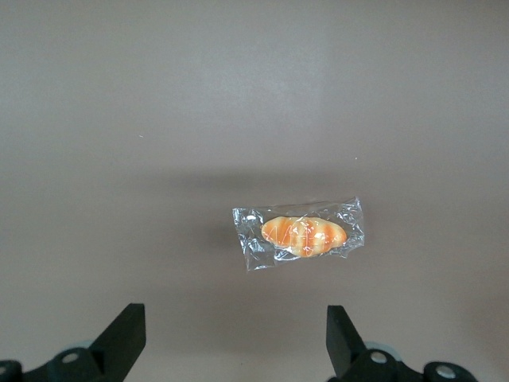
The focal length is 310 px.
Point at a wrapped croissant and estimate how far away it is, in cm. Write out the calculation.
Location: (304, 235)
Endpoints: (239, 239), (363, 228)
Span in pixels = sqrt((363 - 239)^2 + (239 - 228)^2) = 124 px
Real span: about 20.2 cm
Distance = focal length * real span / span in pixels = 310 * 20.2 / 124 = 50.5 cm
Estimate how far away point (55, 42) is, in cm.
44.3
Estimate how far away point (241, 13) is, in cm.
43.4
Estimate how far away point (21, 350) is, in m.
0.56
